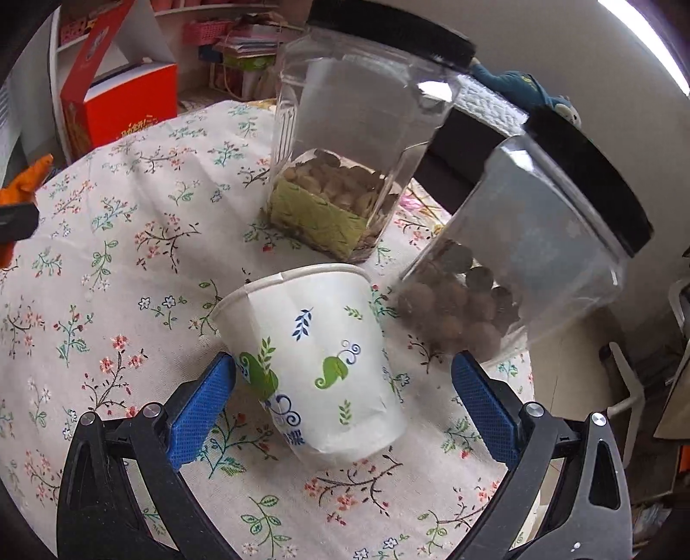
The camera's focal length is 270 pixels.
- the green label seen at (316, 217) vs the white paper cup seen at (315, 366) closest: the white paper cup
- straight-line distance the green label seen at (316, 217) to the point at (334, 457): 139 millimetres
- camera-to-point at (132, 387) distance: 106 millimetres
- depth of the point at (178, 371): 121 millimetres
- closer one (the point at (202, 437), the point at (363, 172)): the point at (202, 437)
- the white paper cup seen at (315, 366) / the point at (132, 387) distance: 114 millimetres
